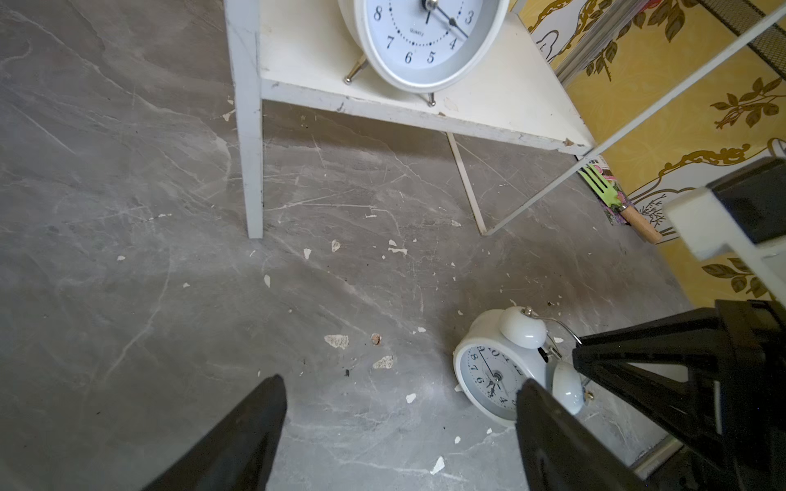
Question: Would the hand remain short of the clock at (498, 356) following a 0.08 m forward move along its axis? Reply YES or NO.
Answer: YES

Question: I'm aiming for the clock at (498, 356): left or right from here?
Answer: right

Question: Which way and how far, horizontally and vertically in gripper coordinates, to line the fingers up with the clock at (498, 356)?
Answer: 0.087 m right; 0.101 m down

